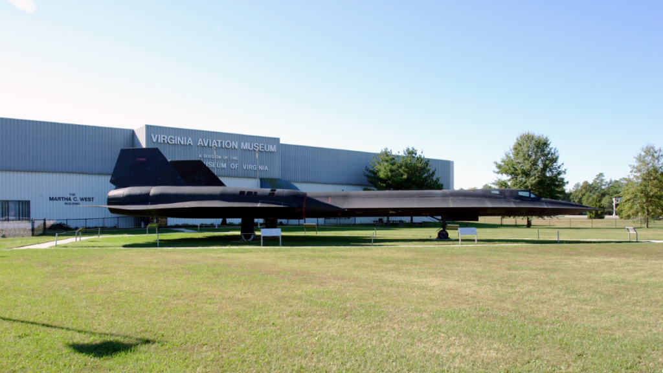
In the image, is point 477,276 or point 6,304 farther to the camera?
point 477,276

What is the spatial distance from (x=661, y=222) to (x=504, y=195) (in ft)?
199

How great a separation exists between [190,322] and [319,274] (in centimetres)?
444

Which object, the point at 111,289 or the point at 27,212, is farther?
the point at 27,212

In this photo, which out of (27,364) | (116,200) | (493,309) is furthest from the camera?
(116,200)

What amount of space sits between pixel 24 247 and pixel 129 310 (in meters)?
14.5

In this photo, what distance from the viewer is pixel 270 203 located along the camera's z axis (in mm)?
20281

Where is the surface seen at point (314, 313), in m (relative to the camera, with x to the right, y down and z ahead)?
(-0.26, 1.95, 6.37)

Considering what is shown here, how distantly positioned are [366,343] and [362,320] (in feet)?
3.18

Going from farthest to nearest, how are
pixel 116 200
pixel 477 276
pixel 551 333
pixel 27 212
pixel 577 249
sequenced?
1. pixel 27 212
2. pixel 116 200
3. pixel 577 249
4. pixel 477 276
5. pixel 551 333

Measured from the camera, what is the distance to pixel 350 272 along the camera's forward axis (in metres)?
10.2

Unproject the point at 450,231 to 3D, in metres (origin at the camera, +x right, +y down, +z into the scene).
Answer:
(8.77, 3.32, 30.55)

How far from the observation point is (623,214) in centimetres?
4850

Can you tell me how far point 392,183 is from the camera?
45.0m

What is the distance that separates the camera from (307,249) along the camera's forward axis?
52.5 feet

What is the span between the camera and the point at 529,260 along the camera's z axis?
1280cm

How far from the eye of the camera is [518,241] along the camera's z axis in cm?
2077

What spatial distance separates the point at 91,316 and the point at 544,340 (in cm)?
626

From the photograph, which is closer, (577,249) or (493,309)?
(493,309)

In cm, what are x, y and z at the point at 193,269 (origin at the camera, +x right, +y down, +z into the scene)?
(-355, 213, 1068)

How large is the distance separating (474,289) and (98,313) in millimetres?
6696

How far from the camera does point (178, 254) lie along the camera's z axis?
14445mm

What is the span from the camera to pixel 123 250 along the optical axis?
52.3 feet
